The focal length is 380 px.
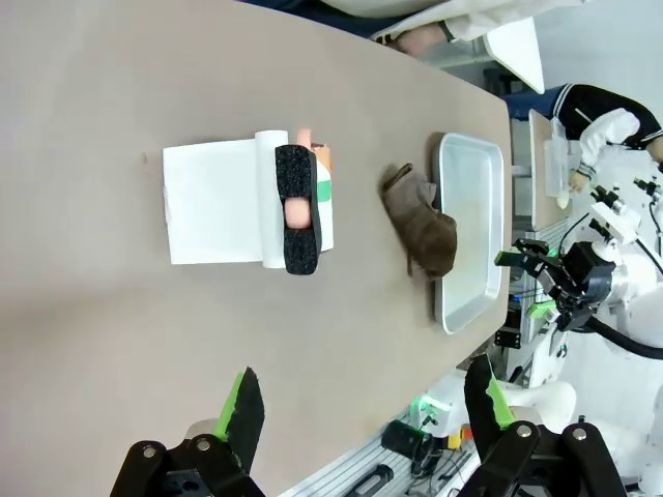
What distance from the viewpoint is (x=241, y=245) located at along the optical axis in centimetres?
30.5

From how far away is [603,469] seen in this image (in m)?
0.067

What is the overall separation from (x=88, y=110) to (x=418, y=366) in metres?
0.613

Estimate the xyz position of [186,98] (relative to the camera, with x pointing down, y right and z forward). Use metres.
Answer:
(-0.142, -0.132, 0.307)

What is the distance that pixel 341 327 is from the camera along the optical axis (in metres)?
0.483

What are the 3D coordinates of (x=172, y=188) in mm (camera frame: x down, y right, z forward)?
(-56, -137, 301)

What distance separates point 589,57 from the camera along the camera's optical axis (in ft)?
8.346

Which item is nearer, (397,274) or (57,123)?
(57,123)

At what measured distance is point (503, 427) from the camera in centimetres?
9.1

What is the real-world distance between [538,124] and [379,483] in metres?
1.792

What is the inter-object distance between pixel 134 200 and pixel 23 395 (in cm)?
19.5

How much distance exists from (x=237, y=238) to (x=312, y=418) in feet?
0.926

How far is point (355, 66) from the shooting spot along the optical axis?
0.455 metres

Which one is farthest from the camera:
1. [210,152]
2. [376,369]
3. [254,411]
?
[376,369]

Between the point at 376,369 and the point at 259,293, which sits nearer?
the point at 259,293

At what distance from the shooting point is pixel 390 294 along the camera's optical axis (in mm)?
553

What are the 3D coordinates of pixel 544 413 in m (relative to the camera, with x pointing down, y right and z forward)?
(0.371, 0.496, 0.725)

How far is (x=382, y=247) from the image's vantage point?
52.8 cm

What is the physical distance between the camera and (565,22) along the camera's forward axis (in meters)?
2.299

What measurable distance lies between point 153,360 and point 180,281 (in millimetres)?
78

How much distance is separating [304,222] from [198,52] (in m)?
0.218

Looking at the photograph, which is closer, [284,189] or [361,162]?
[284,189]

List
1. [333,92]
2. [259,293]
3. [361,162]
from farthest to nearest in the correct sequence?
[361,162], [333,92], [259,293]
